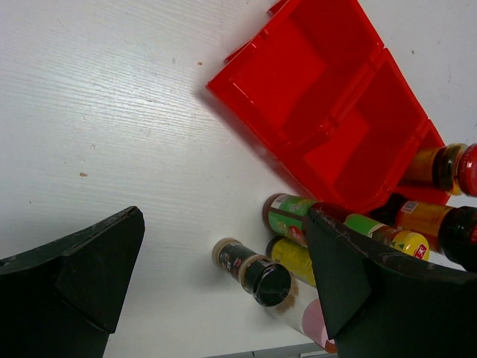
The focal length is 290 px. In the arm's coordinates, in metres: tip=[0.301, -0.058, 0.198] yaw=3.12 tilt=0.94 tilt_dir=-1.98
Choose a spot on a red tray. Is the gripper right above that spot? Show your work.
Red tray: pixel (315, 83)
Where the gripper would land: (149, 190)
Error right in the image ≈ 0.219 m
Error up in the image ≈ 0.141 m
Image right, in the arm's axes = (cos(yaw), sin(yaw)) = (cos(3.12), sin(3.12)) = (-1.000, 0.022)
Image up, in the arm's axes = (-sin(yaw), cos(yaw)) = (-0.022, -1.000)
Move = error right · image right + error up · image up = 0.219 · (-1.000, 0.022) + 0.141 · (-0.022, -1.000) = (-0.222, -0.136) m
New position = tip + move = (0.301, -0.058) + (-0.222, -0.136) = (0.079, -0.194) m
Distance to move = √((-0.222)² + (-0.136)²) = 0.260 m
Lined up (within 0.02 m)? 0.260 ≥ 0.02, so no
